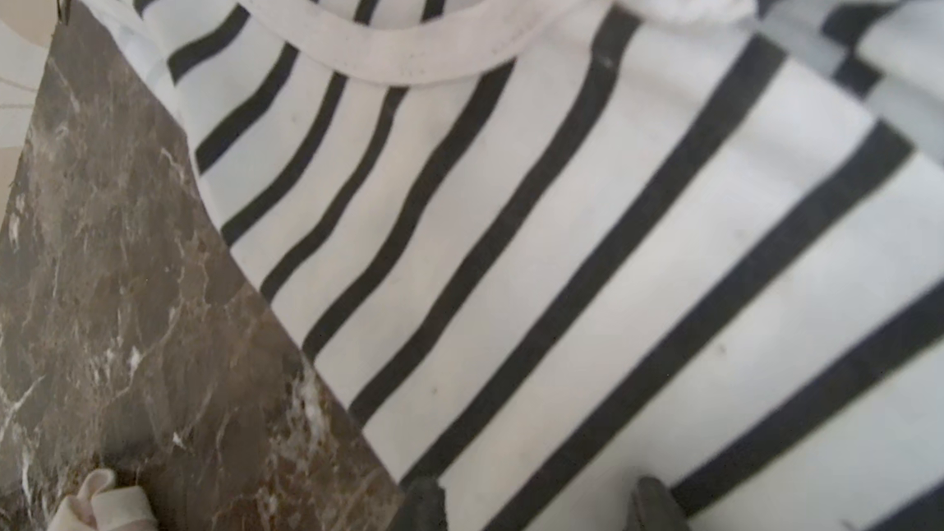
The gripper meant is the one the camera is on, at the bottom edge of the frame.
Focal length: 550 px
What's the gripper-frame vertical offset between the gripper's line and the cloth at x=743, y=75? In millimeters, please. Move 67 millimeters up.
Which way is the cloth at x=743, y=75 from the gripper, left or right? My answer: right.
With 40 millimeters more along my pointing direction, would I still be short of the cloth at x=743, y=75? nope
